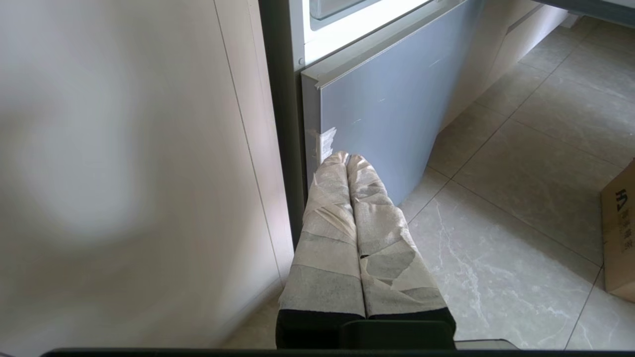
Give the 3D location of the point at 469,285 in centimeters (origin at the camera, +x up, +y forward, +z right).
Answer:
(-36.9, 112.9, 53.2)

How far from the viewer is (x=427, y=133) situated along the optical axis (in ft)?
3.497

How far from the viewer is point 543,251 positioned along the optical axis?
120.8 centimetres

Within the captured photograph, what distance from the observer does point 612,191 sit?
1299 mm

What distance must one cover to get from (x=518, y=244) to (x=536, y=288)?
6.81 inches

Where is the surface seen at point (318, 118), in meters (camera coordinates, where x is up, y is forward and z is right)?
(0.107, 0.565, 0.001)

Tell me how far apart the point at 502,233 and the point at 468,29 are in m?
0.800

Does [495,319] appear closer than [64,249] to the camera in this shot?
No

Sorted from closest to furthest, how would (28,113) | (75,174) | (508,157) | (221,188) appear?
(28,113), (75,174), (221,188), (508,157)

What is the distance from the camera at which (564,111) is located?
5.759ft

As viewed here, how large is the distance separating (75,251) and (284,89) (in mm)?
405

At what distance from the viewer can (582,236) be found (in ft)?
4.091

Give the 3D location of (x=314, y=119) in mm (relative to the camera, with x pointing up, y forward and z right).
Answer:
(108, 574, -5)

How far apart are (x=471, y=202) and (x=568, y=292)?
0.445m

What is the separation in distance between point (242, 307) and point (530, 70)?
84.71 inches

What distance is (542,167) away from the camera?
1.485 meters

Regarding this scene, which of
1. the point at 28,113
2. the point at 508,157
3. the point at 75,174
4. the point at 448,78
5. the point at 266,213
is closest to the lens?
the point at 28,113

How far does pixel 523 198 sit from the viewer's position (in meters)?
1.373

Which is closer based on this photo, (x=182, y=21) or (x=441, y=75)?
(x=182, y=21)

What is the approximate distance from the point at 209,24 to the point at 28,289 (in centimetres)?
42.5

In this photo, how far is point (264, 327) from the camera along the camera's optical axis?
103.7 cm

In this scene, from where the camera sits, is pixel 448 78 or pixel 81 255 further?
pixel 448 78

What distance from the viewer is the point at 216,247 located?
695 millimetres
